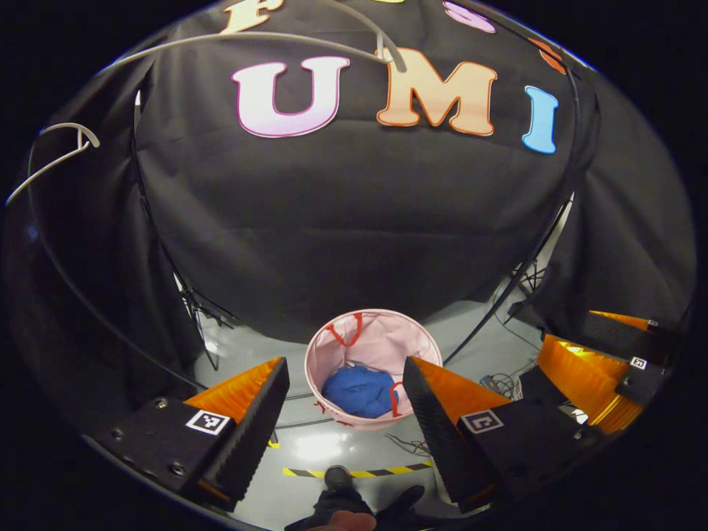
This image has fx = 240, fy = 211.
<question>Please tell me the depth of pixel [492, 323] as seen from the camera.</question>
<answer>109.3 cm.</answer>
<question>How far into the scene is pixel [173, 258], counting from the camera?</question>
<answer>66.3 cm.</answer>
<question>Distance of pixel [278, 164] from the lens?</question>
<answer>51.9 cm.</answer>
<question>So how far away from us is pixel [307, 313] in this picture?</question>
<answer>91.3 cm.</answer>
